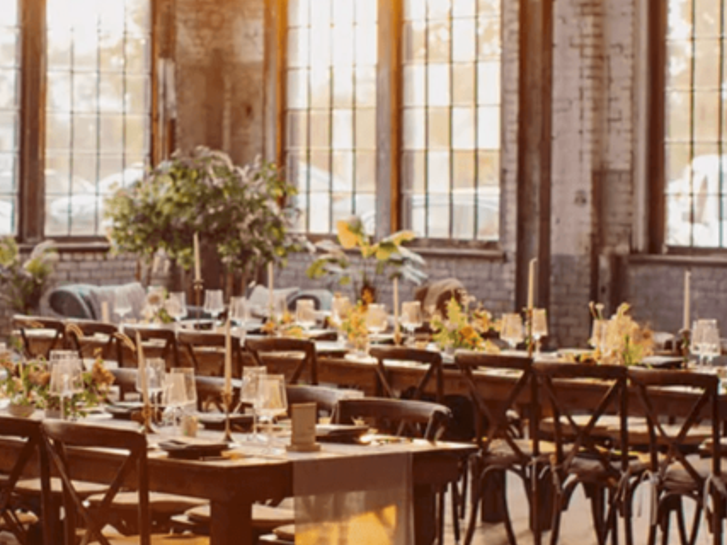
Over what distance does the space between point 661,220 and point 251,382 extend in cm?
948

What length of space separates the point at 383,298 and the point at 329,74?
2.54 metres

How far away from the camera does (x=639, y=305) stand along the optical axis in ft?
53.5

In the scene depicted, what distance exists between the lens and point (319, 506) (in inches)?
266

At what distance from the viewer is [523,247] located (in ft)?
55.1

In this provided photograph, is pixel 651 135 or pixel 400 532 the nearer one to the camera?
pixel 400 532

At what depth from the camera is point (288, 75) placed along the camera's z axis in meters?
18.6

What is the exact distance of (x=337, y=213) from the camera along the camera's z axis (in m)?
18.3

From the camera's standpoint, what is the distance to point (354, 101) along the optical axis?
59.7ft

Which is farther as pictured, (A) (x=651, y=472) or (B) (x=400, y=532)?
(A) (x=651, y=472)

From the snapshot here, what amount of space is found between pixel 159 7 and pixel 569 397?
31.5 feet

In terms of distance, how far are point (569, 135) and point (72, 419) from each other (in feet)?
31.5

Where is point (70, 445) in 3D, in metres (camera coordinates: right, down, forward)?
(-0.90, 0.53, 6.83)

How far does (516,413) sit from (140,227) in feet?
18.9

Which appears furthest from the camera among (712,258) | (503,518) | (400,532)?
(712,258)

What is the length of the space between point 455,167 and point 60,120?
10.9ft

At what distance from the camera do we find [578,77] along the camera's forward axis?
652 inches

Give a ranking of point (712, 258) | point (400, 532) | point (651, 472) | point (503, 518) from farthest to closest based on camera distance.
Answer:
point (712, 258)
point (503, 518)
point (651, 472)
point (400, 532)

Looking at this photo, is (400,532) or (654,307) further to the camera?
(654,307)

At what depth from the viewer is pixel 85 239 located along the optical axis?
18332 millimetres

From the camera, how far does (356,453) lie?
6.88 m

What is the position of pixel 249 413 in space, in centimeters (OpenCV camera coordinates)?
(-41, 50, 800)

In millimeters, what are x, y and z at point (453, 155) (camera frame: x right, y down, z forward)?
(703, -911, 17531)
